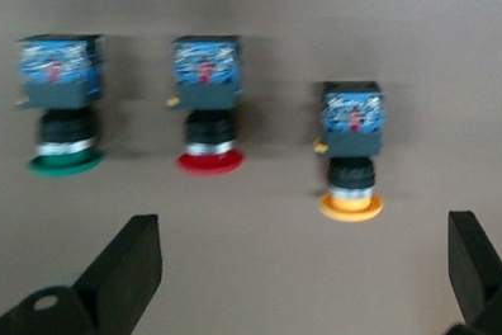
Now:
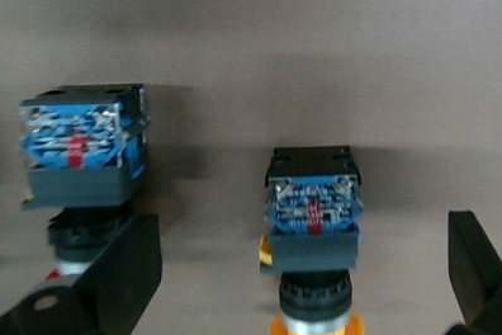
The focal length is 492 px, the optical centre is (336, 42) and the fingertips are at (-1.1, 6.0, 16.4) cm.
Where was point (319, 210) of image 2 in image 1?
[357, 116]
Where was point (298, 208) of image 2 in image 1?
[343, 114]
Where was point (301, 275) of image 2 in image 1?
[343, 159]
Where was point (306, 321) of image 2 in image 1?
[346, 189]
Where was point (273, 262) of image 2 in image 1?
[325, 150]
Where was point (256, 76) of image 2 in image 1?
[314, 32]
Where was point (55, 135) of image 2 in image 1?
[193, 62]
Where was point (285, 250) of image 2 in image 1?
[334, 142]
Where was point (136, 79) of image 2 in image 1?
[235, 32]
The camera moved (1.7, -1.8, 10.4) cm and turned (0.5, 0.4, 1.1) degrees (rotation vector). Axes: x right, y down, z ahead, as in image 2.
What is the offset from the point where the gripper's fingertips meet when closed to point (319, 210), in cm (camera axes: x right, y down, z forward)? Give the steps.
In image 1: (357, 116)
Lens distortion: small
Corrected for the turn = (357, 116) rotated by (-0.5, -0.4, -1.1) degrees = (355, 120)
Disparity in y = 120 - 210 = -90 px
Pixels from centre = 120 - 42 = 78 px
Depth = (focal length * move down - pixels from centre * move ahead) / disparity = (492 * (-1.8) - 78 * 10.4) / (-90) = (-885.6 - 811.2) / (-90) = -1696.8 / (-90) = 18.9 cm
Right of the camera = (x - centre x) * depth / focal length = (319 - 336) * 18.9 / 492 = -0.7 cm
Down from the camera = (y - centre y) * depth / focal length = (210 - 42) * 18.9 / 492 = 6.5 cm
Offset = (right, down, depth) - fingertips = (-0.7, 6.5, 18.9) - (-1.1, 6.0, 16.4) = (0.4, 0.5, 2.5) cm
Between the fingers? no
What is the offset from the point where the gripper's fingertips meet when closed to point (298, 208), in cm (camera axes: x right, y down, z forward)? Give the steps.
In image 1: (343, 114)
Lens distortion: small
Corrected for the turn = (343, 114) rotated by (-0.5, -0.4, -1.1) degrees = (341, 118)
Disparity in y = 118 - 208 = -90 px
Pixels from centre = 118 - 42 = 76 px
Depth = (focal length * move down - pixels from centre * move ahead) / disparity = (492 * (-1.8) - 76 * 10.4) / (-90) = (-885.6 - 790.4) / (-90) = -1676 / (-90) = 18.6 cm
Right of the camera = (x - centre x) * depth / focal length = (298 - 336) * 18.6 / 492 = -1.4 cm
Down from the camera = (y - centre y) * depth / focal length = (208 - 42) * 18.6 / 492 = 6.3 cm
Offset = (right, down, depth) - fingertips = (-1.4, 6.3, 18.6) - (-1.1, 6.0, 16.4) = (-0.3, 0.3, 2.2) cm
Between the fingers? no
